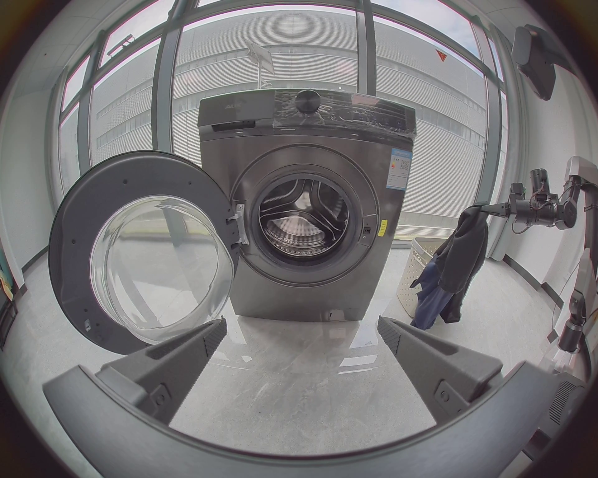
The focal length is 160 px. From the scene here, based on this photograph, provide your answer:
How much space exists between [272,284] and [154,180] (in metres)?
0.478

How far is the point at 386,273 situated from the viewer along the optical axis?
101.3 centimetres

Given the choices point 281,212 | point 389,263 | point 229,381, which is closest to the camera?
point 229,381

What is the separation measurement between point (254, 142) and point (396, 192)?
409 millimetres

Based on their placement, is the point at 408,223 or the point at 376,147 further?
the point at 408,223

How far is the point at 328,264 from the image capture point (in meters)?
0.532

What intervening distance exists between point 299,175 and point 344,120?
17.7cm

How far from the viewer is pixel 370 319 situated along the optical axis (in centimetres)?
69.9

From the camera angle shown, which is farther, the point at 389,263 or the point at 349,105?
the point at 389,263

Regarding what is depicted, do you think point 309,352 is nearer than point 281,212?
Yes

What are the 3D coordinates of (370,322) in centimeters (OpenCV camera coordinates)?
(34.5, 40.1, 67.7)

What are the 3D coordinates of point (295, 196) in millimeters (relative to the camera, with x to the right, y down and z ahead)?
(-13, -190, 711)

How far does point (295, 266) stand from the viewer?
544 millimetres

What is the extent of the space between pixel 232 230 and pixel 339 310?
20.64 inches

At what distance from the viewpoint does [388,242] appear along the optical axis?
0.482 m

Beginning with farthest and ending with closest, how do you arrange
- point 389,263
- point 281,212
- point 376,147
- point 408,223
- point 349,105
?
1. point 408,223
2. point 389,263
3. point 281,212
4. point 376,147
5. point 349,105

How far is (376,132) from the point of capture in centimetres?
33.4

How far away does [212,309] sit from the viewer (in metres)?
0.334

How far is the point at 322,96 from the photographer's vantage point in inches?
12.10

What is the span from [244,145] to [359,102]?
30.8 centimetres

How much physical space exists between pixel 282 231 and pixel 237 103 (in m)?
0.550

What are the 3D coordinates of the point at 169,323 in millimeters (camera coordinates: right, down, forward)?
(-306, 201, 293)

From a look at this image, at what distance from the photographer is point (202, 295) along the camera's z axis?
365 mm
